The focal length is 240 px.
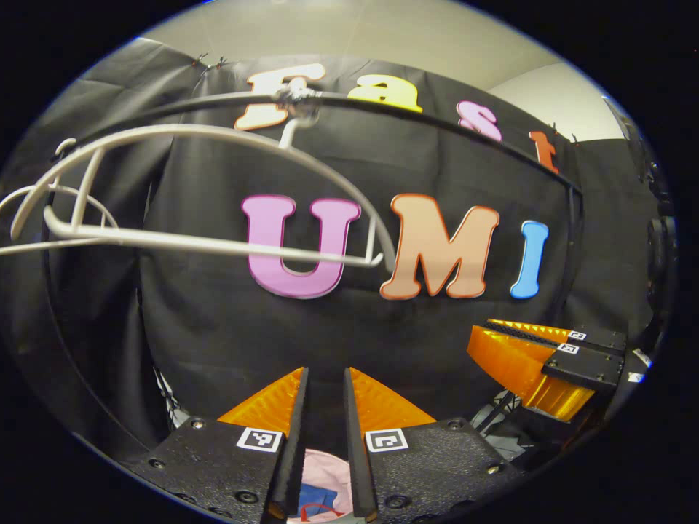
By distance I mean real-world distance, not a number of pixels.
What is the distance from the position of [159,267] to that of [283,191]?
1.531 feet

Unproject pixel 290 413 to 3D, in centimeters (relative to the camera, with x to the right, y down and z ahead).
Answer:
(-2.7, 8.5, 9.0)

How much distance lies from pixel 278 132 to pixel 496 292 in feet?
2.791

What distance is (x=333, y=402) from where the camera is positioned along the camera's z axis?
2.060 feet

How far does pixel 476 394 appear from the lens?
56.3cm

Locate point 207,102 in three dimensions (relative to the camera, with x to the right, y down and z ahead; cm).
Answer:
(-13.0, -17.5, 13.9)

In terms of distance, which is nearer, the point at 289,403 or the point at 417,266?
the point at 289,403

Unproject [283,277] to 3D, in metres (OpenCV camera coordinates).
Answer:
(-0.170, 0.046, 0.584)

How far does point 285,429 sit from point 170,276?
685 mm

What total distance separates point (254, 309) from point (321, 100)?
1.861ft

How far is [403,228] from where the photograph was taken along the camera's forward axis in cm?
58.1

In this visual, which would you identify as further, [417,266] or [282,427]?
[417,266]

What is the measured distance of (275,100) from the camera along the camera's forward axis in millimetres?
154

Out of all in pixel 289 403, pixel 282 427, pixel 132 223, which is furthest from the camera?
pixel 132 223

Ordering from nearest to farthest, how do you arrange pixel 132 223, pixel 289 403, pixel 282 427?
pixel 282 427, pixel 289 403, pixel 132 223

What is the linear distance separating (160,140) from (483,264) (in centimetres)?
111.6

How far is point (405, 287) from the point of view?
0.599 meters

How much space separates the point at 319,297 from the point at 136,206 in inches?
25.37

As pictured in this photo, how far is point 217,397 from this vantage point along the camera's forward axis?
22.36 inches

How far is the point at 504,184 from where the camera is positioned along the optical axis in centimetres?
60.2

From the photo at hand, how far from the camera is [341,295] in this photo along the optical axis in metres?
0.598

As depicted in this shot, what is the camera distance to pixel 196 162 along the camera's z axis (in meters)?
0.546
